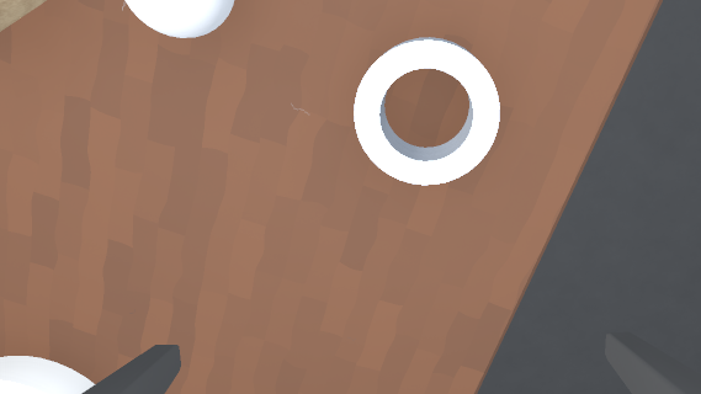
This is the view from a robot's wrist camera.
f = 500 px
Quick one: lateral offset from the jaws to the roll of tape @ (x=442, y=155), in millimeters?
I'd say 18 millimeters to the right.
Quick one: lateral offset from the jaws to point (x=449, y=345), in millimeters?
I'd say 26 millimeters to the right.
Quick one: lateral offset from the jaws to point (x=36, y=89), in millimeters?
I'd say 140 millimeters to the left.
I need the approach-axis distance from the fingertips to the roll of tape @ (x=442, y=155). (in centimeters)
Approx. 7.3 centimeters.
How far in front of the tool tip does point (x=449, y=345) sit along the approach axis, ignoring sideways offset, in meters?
About 0.104 meters along the axis.
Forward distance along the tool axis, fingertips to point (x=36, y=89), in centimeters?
9.9 centimeters in the pointing direction.
